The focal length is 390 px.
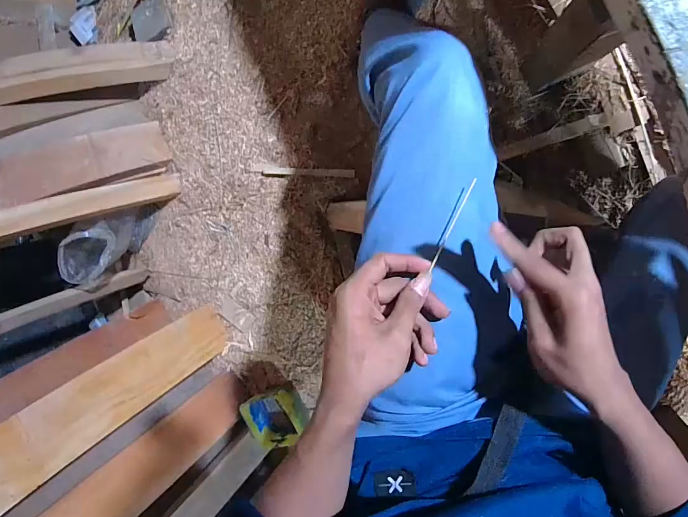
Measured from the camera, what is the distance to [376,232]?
35.8 cm

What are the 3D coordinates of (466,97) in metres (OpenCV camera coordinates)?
(0.112, -0.151, 0.329)

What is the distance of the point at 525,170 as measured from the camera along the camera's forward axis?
675 mm

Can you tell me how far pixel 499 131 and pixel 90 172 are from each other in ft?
2.956

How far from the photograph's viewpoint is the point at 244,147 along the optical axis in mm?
849

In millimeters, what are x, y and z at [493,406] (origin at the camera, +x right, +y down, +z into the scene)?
(138, 144, 332)

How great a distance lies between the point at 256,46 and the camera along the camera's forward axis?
0.821 metres

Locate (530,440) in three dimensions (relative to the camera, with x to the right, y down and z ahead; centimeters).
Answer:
(16.4, 17.2, 30.0)

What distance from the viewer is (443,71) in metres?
0.328

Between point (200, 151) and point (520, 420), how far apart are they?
0.866m

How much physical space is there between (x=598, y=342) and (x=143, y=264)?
1.074m

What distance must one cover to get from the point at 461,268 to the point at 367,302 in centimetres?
9.7

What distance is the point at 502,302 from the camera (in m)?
0.360

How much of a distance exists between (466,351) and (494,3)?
2.368 ft

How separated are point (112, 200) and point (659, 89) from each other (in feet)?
3.005

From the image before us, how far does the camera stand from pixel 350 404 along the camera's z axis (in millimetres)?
288

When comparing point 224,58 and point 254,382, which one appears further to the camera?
point 254,382

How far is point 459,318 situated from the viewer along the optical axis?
331 millimetres

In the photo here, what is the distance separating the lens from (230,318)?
924mm
